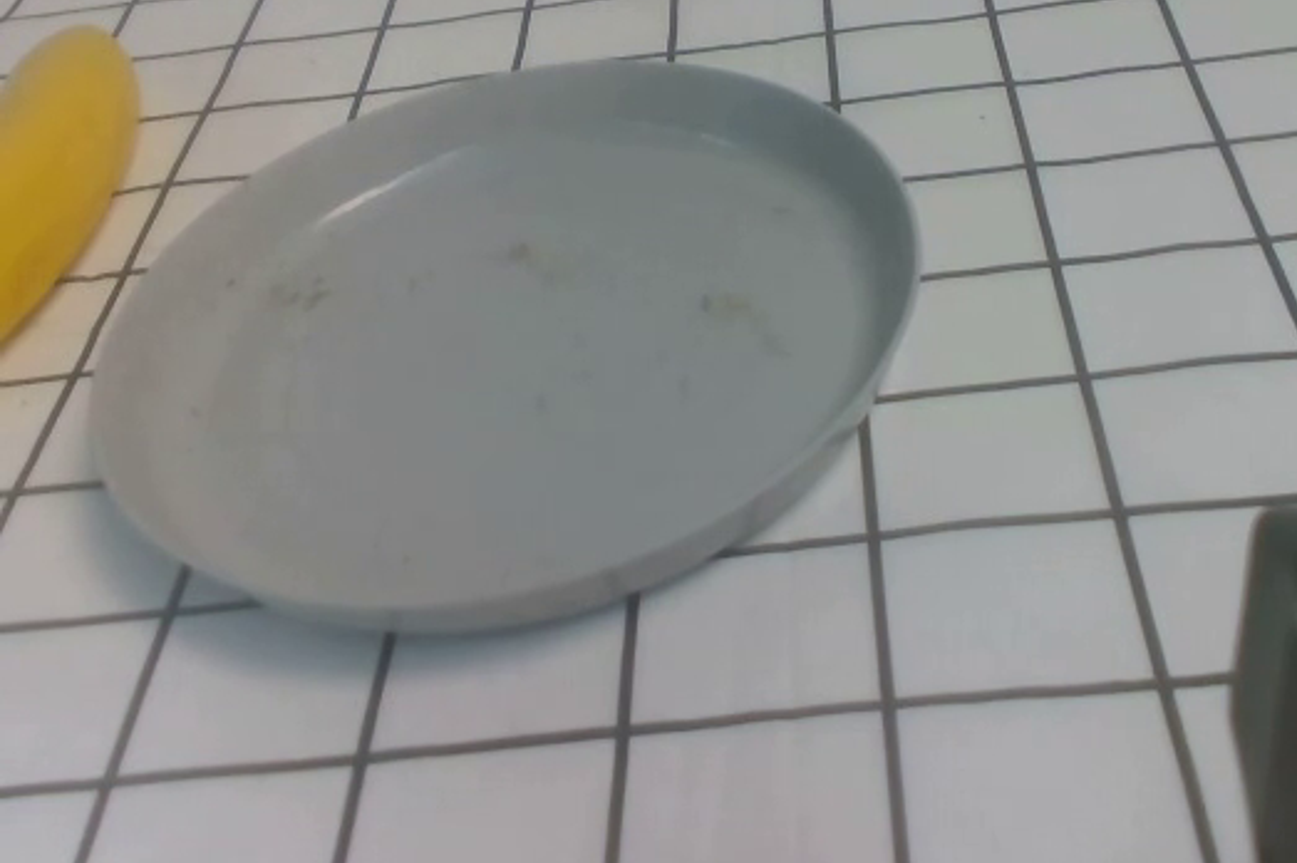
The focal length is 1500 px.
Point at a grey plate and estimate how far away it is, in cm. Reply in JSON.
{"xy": [497, 338], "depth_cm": 36.3}
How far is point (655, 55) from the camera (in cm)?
45.2
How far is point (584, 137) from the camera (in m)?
0.417
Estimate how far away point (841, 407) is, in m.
0.314
